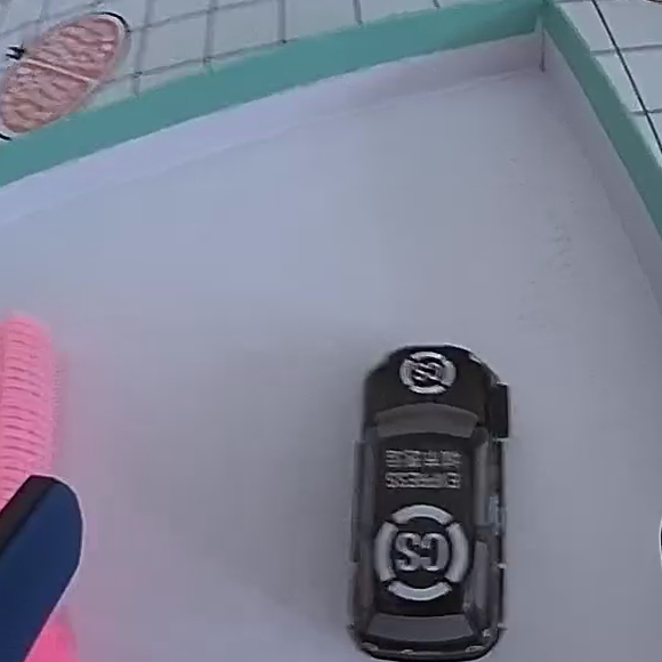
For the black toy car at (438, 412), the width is 31 mm.
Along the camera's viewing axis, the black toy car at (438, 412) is 150 mm out.
